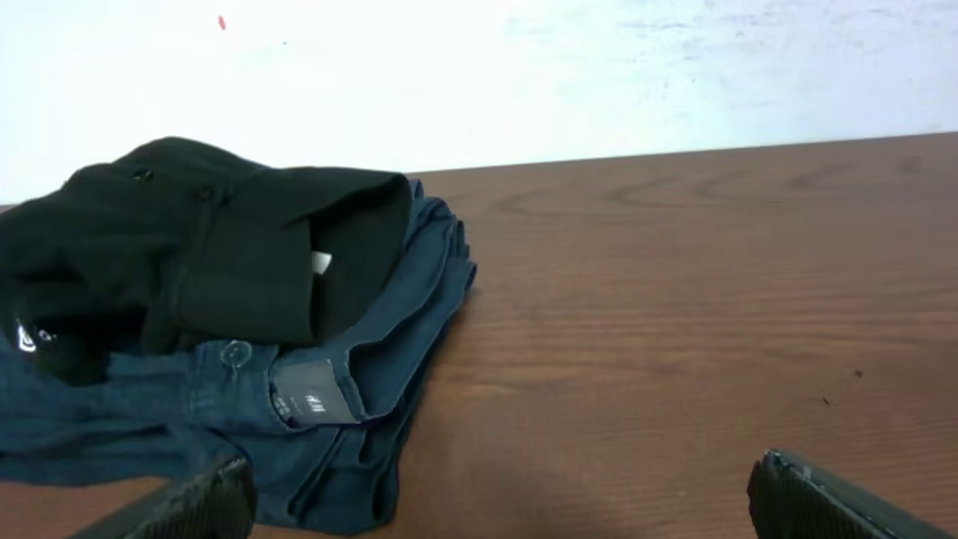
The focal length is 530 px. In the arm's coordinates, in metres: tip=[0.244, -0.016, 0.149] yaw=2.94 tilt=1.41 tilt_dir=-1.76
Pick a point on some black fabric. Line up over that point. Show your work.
Black fabric: pixel (166, 245)
Spot straight below the gripper: below the image
Offset right in the image ≈ -0.181 m
Offset up in the image ≈ 0.180 m
Image right, in the arm's axes = (cos(yaw), sin(yaw)) = (cos(2.94), sin(2.94)) = (-0.980, 0.200)
Image up, in the arm's axes = (-sin(yaw), cos(yaw)) = (-0.200, -0.980)
Move = offset right * image right + offset up * image up = -0.181 * (-0.980, 0.200) + 0.180 * (-0.200, -0.980) = (0.141, -0.213) m
New position = tip + move = (0.244, -0.016) + (0.141, -0.213) = (0.385, -0.229) m
Length of the move = sqrt(0.141^2 + (-0.213)^2) = 0.255 m
Lined up before the move (within 0.02 m)? 0.255 >= 0.02, so no
